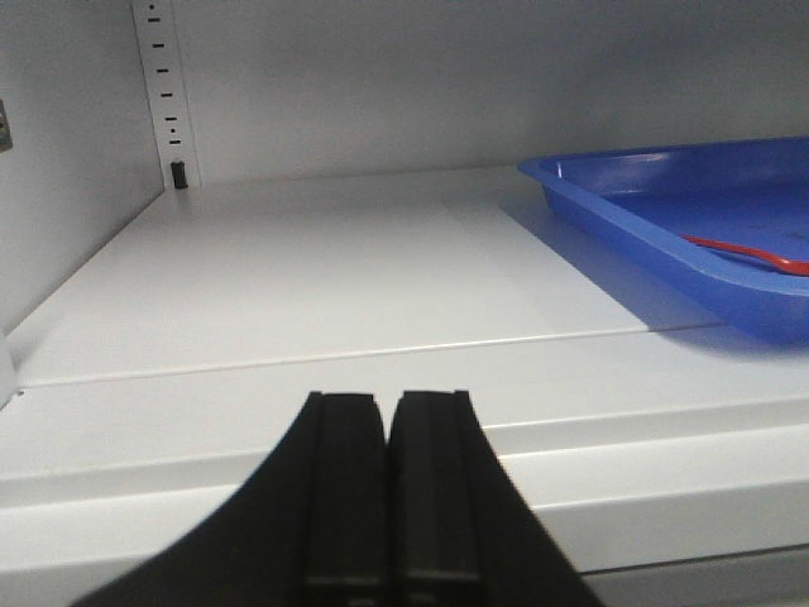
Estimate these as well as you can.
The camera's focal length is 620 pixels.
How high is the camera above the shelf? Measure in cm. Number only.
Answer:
11.2
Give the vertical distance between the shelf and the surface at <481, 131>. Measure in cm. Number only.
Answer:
2.4
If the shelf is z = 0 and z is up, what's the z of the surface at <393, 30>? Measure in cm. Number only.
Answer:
11.5
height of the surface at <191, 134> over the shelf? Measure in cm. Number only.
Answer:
4.1
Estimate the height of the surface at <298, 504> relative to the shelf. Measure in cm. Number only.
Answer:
5.6
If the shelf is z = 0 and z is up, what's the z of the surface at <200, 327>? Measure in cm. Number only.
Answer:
0.0
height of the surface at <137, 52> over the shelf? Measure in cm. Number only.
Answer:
10.9
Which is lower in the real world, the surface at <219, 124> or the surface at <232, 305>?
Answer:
surface at <232, 305>
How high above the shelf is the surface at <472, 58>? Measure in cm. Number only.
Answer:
8.8
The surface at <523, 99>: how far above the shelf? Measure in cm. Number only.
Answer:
5.0
